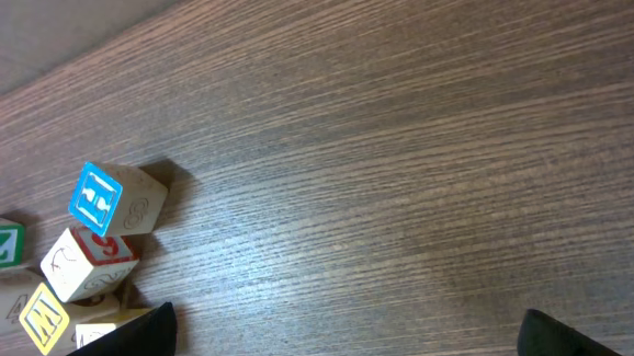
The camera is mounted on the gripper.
How much approach distance remains between the fingertips and the tree cube @ (117, 198)? Round it. Tell me briefly.
About 0.09 metres.
How far must I push the gripper forward so the fingertips line up with the white picture cube @ (20, 280)? Round it. Tell me briefly.
0.11 metres more.
What's the lateral misalignment of the tree cube @ (117, 198) relative to the jaws? Round it. Tell me briefly.
For the tree cube @ (117, 198): 0.12 metres to the left.
How far is the white picture cube @ (20, 280) laterally from where the fingertips are? Round it. Tell me briefly.
Should be 0.21 metres to the left.
In the approach direction, what's the distance between the fingertips and the baseball cube @ (49, 318)? Round it. Tell me briefly.
I'd say 0.07 metres.
lateral delta fingertips to the baseball cube @ (49, 318)
Round it. Tell me briefly.
0.16 metres to the left, roughly.
